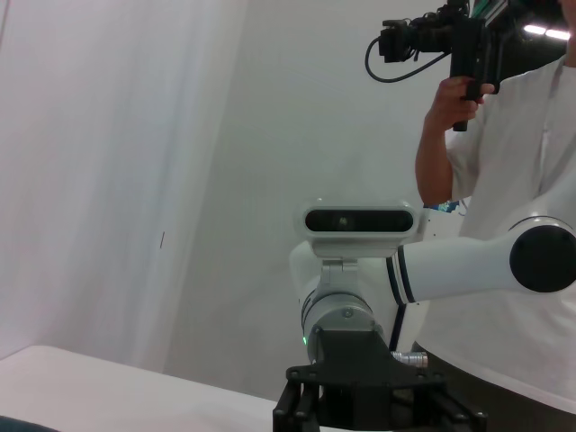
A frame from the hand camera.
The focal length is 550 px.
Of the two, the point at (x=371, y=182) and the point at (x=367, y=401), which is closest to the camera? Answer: the point at (x=367, y=401)
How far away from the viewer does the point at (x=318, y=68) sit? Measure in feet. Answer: 6 feet
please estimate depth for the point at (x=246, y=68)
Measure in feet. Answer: 6 feet
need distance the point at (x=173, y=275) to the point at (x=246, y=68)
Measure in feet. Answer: 2 feet
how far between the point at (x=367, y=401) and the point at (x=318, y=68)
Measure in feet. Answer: 5 feet
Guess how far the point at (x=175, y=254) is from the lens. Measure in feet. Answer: 5 feet
